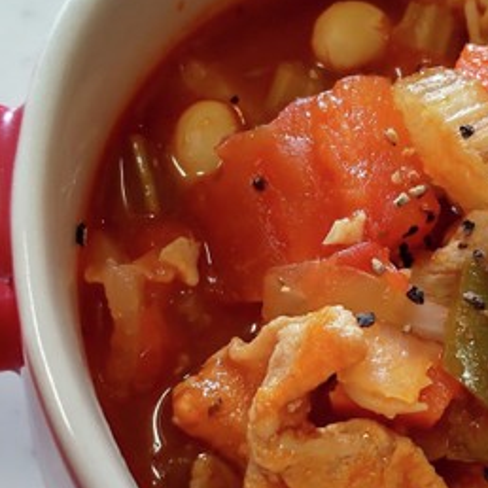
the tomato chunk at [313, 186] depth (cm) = 22.8
